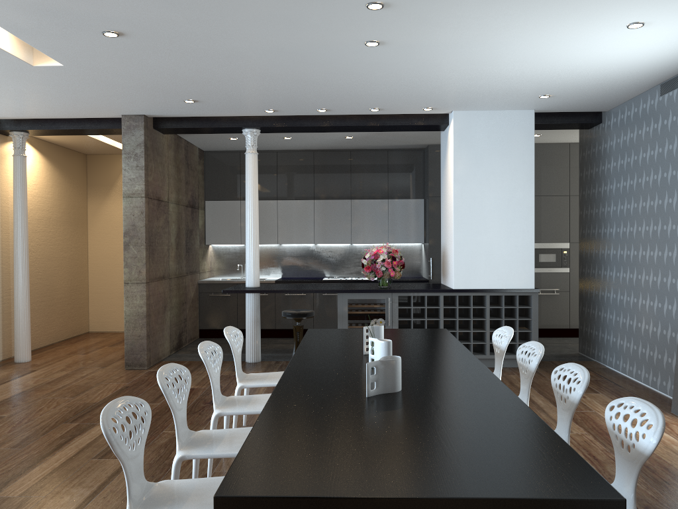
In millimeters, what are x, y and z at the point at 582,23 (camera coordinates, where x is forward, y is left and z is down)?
(4101, -1700, -1612)

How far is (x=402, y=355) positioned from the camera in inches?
152

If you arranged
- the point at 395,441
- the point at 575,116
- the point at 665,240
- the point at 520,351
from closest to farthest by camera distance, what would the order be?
the point at 395,441 → the point at 520,351 → the point at 665,240 → the point at 575,116

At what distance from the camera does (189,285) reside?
868 centimetres

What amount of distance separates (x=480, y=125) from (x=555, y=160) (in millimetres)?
2779

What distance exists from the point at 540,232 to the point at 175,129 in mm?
5549

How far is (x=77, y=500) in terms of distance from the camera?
11.1 ft

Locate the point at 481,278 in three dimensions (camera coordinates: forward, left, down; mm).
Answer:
(6810, -1647, 273)

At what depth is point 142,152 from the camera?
22.6ft

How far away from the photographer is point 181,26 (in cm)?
410

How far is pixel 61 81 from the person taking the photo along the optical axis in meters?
5.46

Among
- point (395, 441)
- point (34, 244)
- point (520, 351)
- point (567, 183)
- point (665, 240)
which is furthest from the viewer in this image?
point (567, 183)

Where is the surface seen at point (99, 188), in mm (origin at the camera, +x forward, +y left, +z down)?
(9873, 4025, -1108)

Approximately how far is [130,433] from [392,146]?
6097 millimetres

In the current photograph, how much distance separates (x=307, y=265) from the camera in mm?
9922

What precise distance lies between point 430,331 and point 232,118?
3816 millimetres

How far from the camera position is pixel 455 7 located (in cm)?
381

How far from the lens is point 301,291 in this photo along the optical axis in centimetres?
687

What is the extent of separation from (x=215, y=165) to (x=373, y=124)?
347 centimetres

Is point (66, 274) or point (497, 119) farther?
point (66, 274)

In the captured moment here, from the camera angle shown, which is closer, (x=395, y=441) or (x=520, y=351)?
(x=395, y=441)

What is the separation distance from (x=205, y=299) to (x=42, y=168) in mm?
3021

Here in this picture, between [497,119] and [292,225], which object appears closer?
[497,119]
